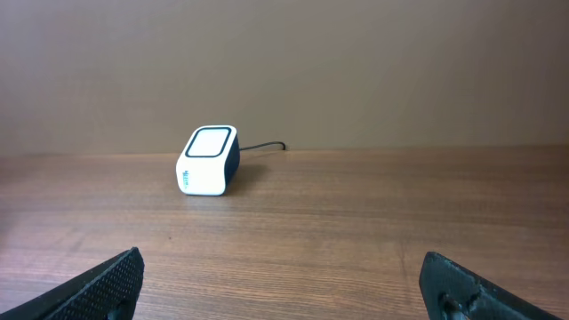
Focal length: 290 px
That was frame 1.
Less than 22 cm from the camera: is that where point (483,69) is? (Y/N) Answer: N
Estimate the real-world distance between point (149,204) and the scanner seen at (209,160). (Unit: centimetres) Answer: 13.2
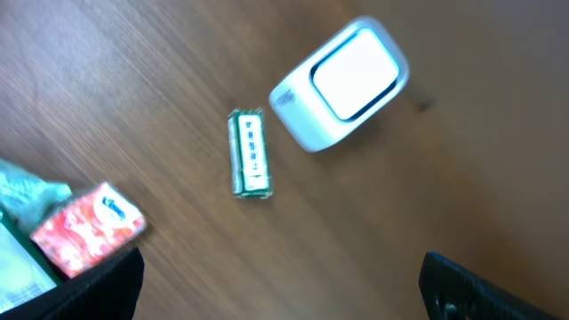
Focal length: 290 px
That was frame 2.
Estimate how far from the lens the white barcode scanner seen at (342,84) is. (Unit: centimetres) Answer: 30.3
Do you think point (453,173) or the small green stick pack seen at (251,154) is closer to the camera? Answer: small green stick pack seen at (251,154)
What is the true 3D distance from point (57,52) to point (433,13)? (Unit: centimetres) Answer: 40.2
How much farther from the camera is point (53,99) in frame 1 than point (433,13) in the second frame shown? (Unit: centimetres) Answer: 35.1
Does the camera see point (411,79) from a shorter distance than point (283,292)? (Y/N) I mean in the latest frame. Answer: N
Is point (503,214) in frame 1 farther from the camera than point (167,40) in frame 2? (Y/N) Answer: Y
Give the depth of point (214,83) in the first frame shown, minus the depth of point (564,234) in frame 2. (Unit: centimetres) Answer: 20.3
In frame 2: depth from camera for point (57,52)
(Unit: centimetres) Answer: 27.9
